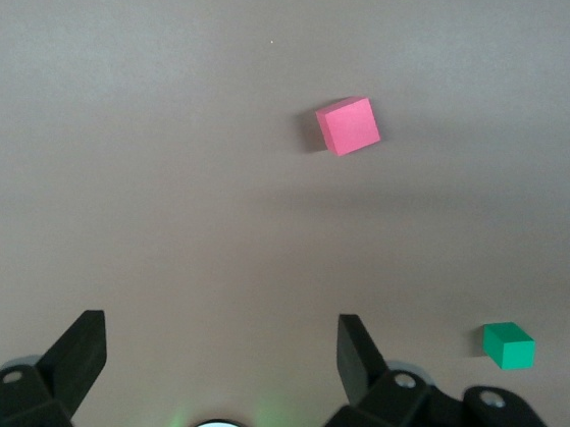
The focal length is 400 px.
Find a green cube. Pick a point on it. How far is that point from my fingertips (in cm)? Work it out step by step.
Where the fingertips would meet: at (222, 336), depth ≈ 16.4 cm
Green cube: at (510, 345), depth ≈ 60.9 cm
Ahead = object depth - fingertip depth = 60.9 - 16.4 = 44.5 cm
Right of the fingertips ≈ 42.0 cm
Down from the fingertips ≈ 18.6 cm
Distance = sqrt(ahead^2 + right^2 + down^2) = sqrt(44.5^2 + 42.0^2 + 18.6^2) = 64.0 cm
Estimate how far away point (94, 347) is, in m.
0.14
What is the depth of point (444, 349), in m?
0.67
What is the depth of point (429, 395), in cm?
10.0
